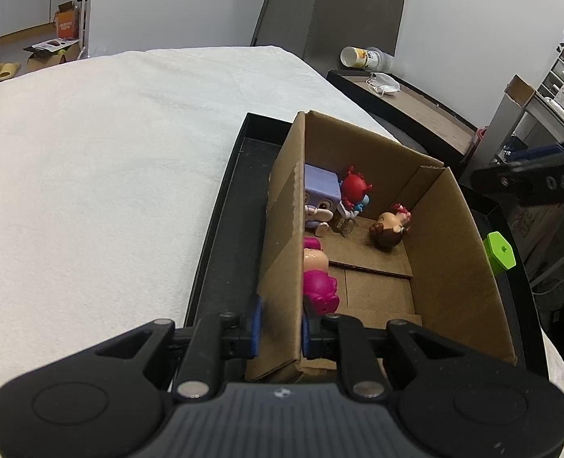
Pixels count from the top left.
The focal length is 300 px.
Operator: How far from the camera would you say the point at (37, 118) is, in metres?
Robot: 0.286 m or so.
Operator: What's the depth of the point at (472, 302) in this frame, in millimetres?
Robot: 189 mm, roughly.
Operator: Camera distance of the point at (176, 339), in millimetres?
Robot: The point at (176, 339) sits about 86 mm away.
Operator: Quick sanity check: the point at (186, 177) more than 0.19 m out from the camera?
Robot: yep
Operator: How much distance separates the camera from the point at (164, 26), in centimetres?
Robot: Maybe 117.6 cm.
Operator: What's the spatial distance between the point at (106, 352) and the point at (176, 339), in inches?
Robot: The distance is about 0.9 in.
